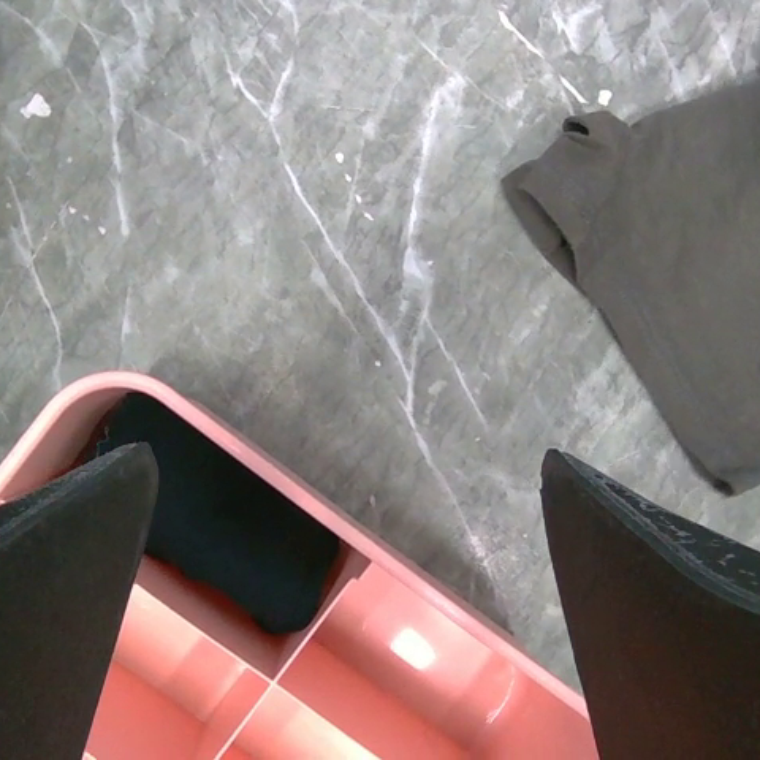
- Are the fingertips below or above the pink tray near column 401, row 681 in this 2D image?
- above
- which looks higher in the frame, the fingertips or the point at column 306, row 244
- the point at column 306, row 244
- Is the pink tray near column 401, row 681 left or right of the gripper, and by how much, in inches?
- 0.7 in right
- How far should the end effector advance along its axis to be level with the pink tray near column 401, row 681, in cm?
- 1.1 cm
